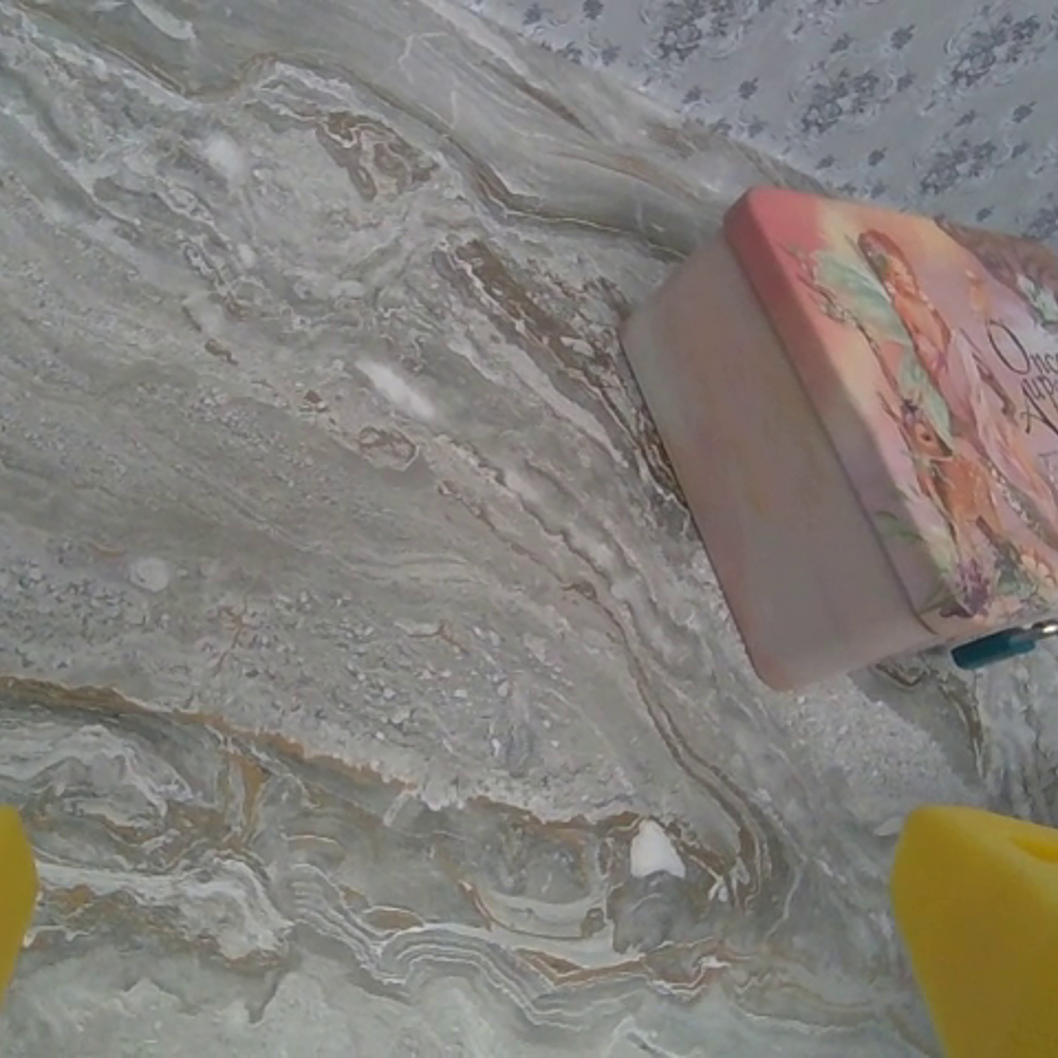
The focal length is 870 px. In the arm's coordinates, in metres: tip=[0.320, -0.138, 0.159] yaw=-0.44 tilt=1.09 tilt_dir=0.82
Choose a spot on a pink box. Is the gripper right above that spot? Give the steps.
Pink box: pixel (893, 406)
Spot straight below the gripper: (142, 953)
Gap right in the picture ≈ 0.196 m
Gap up in the picture ≈ 0.168 m
Picture right, in the arm's axes = (cos(yaw), sin(yaw)) = (cos(-0.44), sin(-0.44)) = (0.905, -0.426)
Picture up, in the arm's axes = (-sin(yaw), cos(yaw)) = (0.426, 0.905)
Move = gap right × picture right + gap up × picture up = 0.196 × (0.905, -0.426) + 0.168 × (0.426, 0.905) = (0.249, 0.069) m
New position = tip + move = (0.320, -0.138) + (0.249, 0.069) = (0.569, -0.069) m
Distance to move = √(0.249² + 0.069²) = 0.258 m
Lined up (within 0.02 m)? 0.258 ≥ 0.02, so no
